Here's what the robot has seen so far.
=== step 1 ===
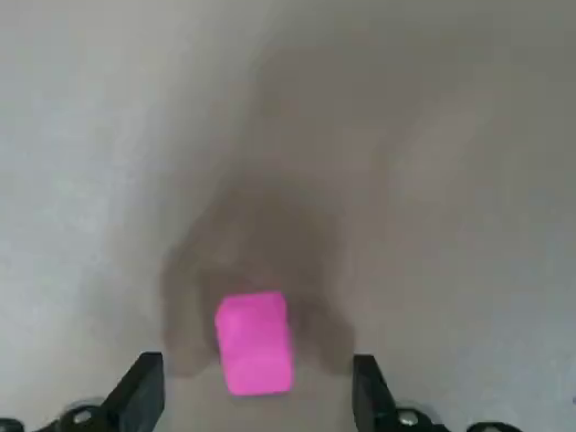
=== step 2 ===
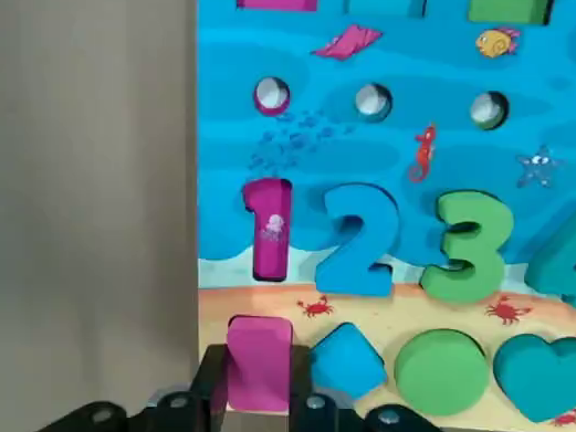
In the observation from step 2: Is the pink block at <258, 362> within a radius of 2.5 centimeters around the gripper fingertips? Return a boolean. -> true
